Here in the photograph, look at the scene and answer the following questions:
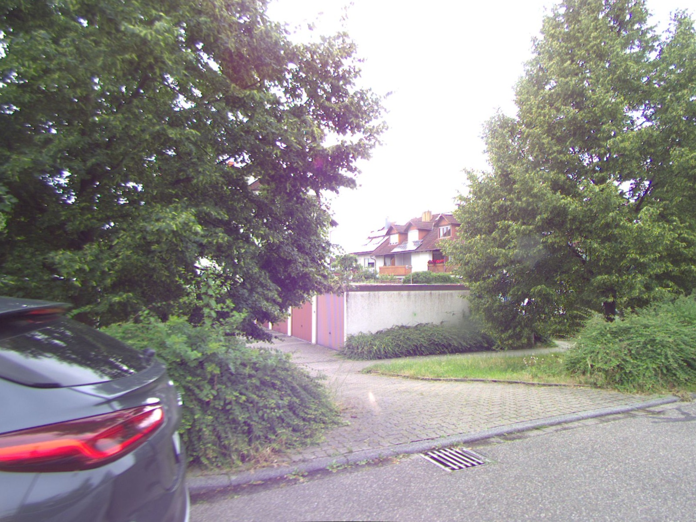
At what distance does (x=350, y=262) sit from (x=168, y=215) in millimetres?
44063

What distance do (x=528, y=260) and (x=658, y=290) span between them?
10.2 feet

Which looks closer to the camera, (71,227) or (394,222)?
(71,227)

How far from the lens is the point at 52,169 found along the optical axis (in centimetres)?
514

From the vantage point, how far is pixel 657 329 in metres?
6.70

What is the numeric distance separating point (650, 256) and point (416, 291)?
873 cm

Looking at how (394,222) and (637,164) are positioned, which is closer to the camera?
(637,164)

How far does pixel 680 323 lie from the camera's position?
23.2ft

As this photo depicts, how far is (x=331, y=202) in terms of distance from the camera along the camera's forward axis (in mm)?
8440

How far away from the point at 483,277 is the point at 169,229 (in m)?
9.40

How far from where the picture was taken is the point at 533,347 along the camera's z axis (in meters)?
15.3

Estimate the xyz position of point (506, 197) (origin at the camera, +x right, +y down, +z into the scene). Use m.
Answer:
(4.05, -1.57, 10.93)

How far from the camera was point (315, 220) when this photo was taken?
848cm

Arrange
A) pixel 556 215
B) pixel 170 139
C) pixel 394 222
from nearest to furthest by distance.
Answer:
pixel 170 139
pixel 556 215
pixel 394 222

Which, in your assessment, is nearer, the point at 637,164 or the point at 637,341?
the point at 637,341

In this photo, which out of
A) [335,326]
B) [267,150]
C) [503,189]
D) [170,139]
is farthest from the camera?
[335,326]

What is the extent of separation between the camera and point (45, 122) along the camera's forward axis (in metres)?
5.55

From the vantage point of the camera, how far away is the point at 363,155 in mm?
5518

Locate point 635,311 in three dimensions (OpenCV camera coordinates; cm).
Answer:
(551, 92, 816)

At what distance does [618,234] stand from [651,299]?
1906mm

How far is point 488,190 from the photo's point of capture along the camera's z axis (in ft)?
36.4

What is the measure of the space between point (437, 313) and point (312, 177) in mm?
12626

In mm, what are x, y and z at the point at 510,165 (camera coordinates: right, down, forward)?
(3862, -2164, 10152)
